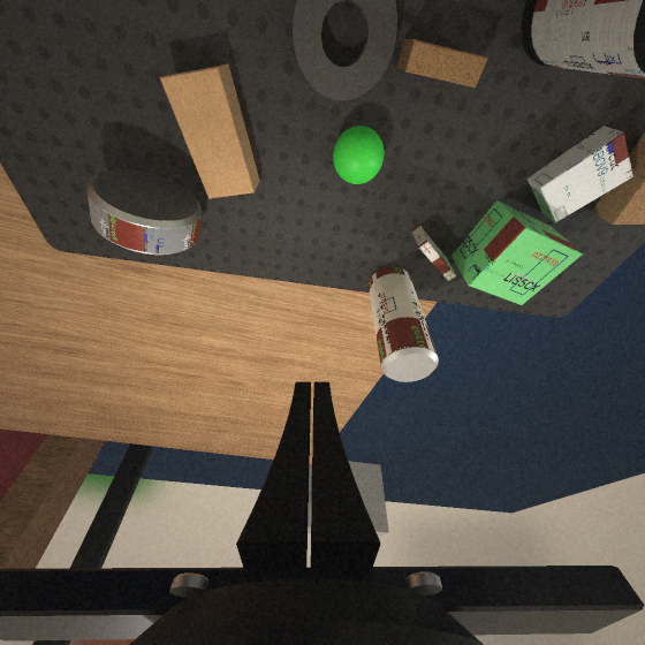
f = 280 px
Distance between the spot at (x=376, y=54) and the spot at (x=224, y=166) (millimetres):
139
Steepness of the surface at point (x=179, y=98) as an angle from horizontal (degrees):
0
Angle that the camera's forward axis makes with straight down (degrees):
45
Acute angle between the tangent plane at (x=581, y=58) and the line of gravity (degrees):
0
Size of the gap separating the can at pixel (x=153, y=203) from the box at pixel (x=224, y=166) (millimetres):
14
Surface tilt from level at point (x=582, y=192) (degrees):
0
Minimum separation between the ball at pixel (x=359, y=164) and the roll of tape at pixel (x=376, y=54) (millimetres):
18
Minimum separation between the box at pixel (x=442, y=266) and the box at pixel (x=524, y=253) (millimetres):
5
